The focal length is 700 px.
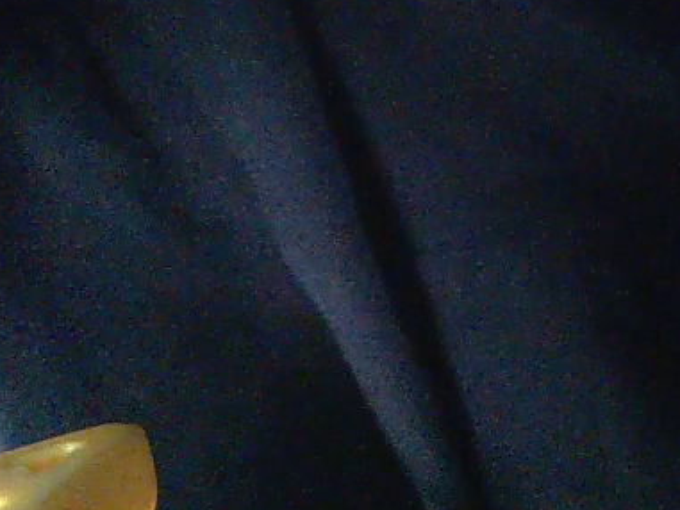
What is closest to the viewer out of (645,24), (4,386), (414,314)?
(645,24)

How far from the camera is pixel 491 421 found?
0.122m

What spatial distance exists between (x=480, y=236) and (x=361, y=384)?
0.117ft

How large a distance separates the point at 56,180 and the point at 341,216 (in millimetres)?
67

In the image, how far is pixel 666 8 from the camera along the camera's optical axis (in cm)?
10.4

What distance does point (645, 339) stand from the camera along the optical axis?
0.359 feet

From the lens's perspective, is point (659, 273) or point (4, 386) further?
point (4, 386)

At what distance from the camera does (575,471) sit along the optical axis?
0.117m

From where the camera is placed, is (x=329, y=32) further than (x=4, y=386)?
No

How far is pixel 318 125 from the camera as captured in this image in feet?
0.427

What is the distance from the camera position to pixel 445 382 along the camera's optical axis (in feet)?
0.409

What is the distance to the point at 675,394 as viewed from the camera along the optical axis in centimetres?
10.8

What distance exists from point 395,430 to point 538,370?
29 mm

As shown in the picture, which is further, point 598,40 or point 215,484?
point 215,484

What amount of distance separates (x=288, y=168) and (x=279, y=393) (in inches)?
1.67

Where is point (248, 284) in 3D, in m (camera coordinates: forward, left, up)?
(0.141, 0.017, -0.005)

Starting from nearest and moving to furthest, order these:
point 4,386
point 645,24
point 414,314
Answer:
1. point 645,24
2. point 414,314
3. point 4,386

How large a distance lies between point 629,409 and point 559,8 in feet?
0.220

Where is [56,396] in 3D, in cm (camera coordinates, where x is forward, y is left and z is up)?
(15.2, 5.7, -2.8)

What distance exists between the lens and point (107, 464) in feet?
0.288

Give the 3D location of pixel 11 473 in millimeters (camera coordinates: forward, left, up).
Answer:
(83, 35, -23)

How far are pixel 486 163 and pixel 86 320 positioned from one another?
8.8 cm

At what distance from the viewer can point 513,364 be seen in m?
0.119
